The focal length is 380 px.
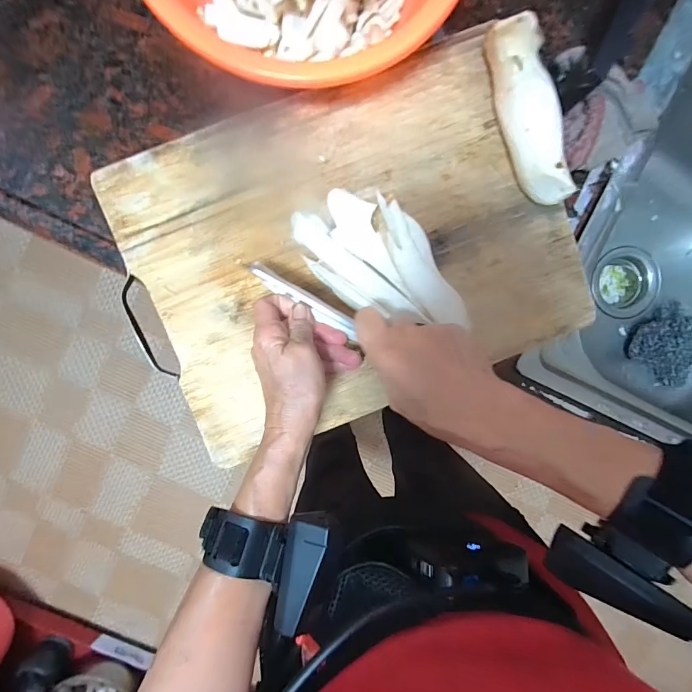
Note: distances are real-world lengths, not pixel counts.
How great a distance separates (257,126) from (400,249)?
0.536 feet

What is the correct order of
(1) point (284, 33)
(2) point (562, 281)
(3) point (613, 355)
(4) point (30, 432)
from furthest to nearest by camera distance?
(4) point (30, 432) > (3) point (613, 355) > (2) point (562, 281) > (1) point (284, 33)

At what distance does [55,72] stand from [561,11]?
1.536ft

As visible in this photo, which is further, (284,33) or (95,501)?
(95,501)

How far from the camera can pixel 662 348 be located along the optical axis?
572 millimetres

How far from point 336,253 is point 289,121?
0.122 meters

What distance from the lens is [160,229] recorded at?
0.339m

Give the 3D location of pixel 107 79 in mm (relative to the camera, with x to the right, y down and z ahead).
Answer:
(-217, -243, 346)

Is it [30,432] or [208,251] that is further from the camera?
[30,432]

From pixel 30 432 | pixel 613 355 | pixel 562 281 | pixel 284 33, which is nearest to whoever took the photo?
pixel 284 33

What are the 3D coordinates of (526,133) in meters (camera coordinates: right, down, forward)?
(0.146, -0.173, 0.308)

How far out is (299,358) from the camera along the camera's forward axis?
287 mm

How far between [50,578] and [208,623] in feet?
4.328

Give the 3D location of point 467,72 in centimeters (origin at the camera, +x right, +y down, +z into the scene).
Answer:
(10.8, -24.2, 33.6)

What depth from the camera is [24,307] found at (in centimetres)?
113.0

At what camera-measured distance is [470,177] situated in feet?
1.134

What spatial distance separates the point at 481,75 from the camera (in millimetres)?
336

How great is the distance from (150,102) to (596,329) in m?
0.677

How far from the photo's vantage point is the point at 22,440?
1132 mm

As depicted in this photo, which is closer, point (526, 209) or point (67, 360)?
point (526, 209)

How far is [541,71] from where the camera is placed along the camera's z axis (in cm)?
29.9

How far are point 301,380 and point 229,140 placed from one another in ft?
0.721

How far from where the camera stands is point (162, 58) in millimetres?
345
